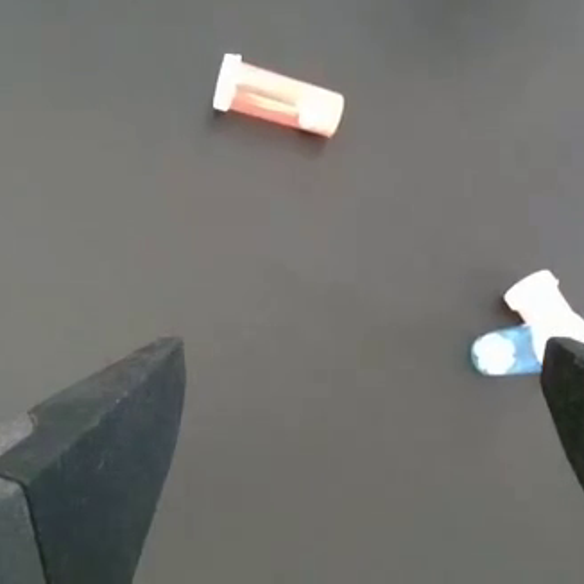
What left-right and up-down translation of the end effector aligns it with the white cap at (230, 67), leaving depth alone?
Move 4.6cm to the left and 5.1cm up to align with the white cap at (230, 67).
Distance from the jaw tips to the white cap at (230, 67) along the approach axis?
Around 20.0cm to go.
